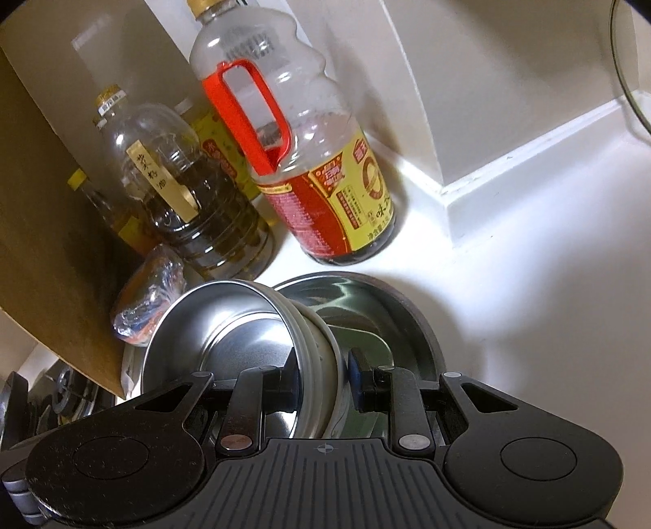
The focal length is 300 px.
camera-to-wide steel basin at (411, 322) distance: 0.193 m.
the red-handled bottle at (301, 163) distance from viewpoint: 0.228 m.
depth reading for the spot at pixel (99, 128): 0.306 m.
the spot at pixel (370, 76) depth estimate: 0.230 m.
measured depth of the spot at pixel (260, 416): 0.068 m.
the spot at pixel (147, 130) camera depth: 0.239 m.
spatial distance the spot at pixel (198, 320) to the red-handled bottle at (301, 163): 0.142 m.
